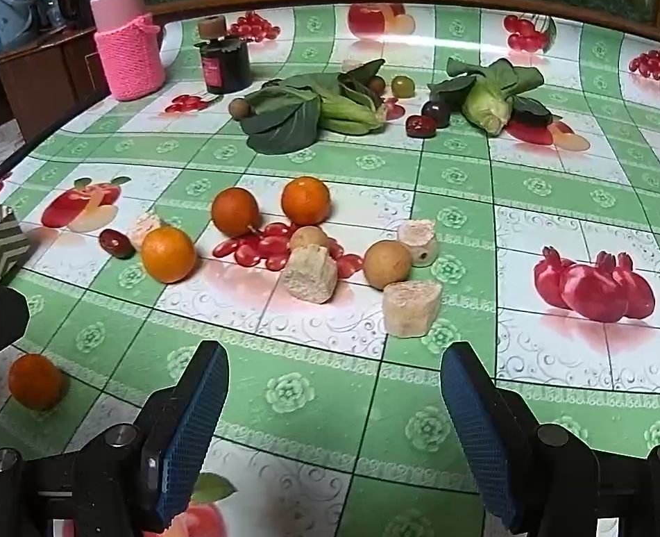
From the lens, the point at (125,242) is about 26.6 centimeters away.
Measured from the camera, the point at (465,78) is 35.9 centimeters away.
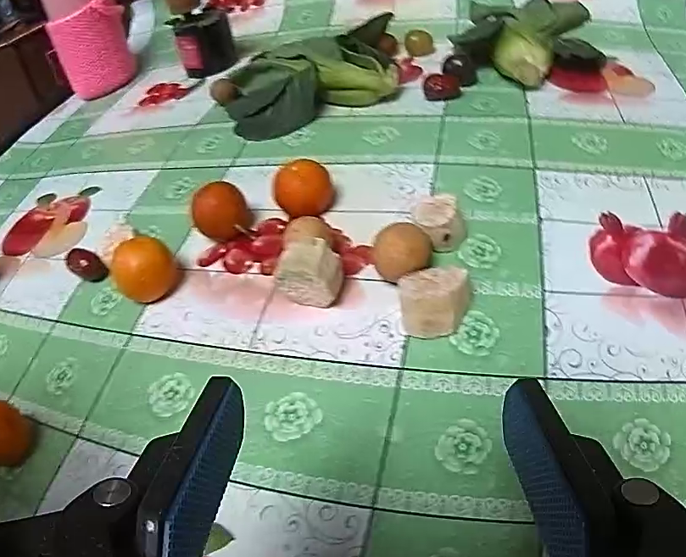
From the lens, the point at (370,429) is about 19.3 centimeters away.
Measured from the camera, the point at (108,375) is 23.2 centimeters away.
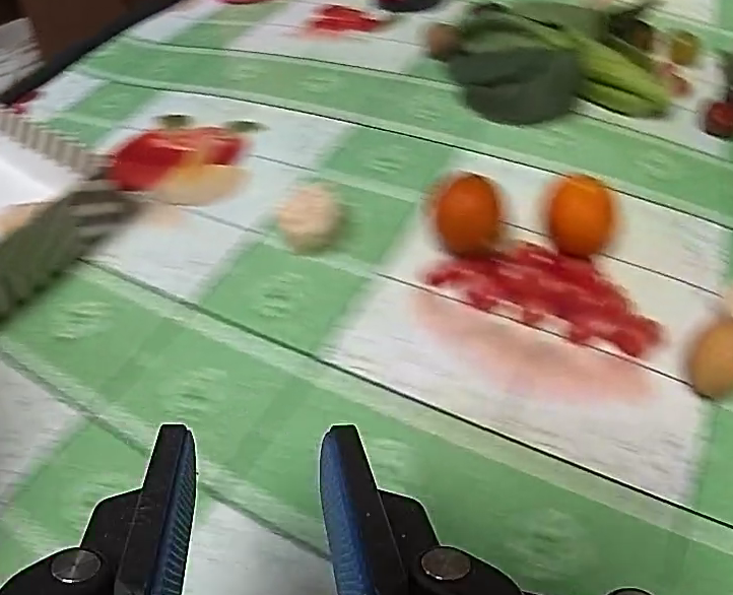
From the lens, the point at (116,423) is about 19.9 centimeters away.
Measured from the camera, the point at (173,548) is 8.7 centimeters away.
